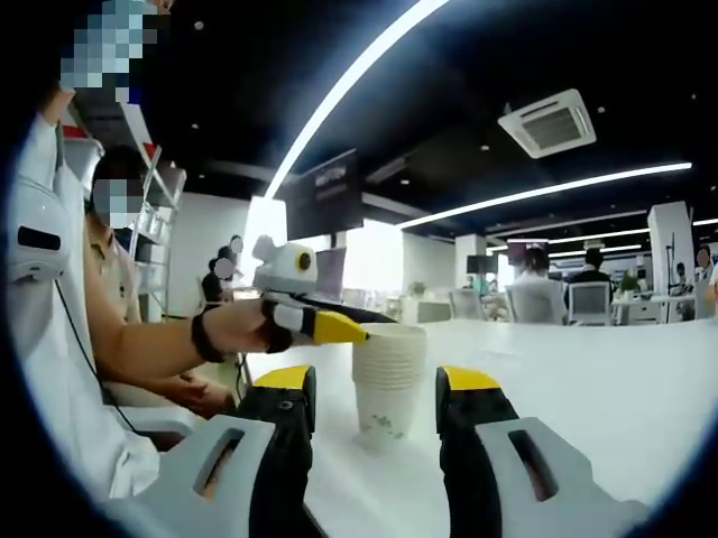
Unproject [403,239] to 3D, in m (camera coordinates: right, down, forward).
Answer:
(0.864, -0.613, 6.342)

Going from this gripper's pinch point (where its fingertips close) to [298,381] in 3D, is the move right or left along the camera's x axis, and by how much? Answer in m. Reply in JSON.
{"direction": "left", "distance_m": 0.043}

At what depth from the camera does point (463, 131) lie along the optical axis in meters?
2.55

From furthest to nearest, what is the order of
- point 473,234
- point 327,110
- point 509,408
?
point 473,234 > point 327,110 > point 509,408

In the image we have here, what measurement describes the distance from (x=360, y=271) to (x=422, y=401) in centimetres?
541.3

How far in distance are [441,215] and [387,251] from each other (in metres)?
1.74

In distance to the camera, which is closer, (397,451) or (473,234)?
(397,451)

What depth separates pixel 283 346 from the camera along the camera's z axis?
27.8 centimetres

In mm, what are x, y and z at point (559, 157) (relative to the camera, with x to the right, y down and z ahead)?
(2733, -1523, 2392)

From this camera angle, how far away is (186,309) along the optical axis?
359.1cm

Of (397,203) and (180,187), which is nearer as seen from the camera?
(180,187)

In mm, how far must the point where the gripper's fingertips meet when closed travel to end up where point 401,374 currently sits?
73

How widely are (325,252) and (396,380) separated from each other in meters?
1.09

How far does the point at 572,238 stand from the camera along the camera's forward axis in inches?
177.99

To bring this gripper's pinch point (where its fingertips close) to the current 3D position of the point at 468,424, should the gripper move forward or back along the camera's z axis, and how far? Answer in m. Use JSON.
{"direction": "back", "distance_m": 0.065}

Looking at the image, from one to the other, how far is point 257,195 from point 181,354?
17.675ft

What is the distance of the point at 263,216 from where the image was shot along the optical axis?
488.4cm

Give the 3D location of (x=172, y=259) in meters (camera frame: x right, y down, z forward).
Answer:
(-3.974, -0.050, 3.512)

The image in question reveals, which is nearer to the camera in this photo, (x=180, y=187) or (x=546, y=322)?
(x=546, y=322)

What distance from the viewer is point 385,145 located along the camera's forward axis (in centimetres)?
310.4

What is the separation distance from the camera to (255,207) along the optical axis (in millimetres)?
4844

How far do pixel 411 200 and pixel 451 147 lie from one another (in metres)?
1.95

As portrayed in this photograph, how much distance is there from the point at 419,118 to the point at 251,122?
2188 mm

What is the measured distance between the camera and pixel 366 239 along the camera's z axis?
5925 millimetres

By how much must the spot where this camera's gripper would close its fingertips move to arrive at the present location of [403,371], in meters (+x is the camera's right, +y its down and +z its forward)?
(0.016, 0.038, 0.059)

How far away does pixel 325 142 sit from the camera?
3.10 m

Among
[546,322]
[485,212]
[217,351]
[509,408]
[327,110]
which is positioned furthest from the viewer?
[485,212]
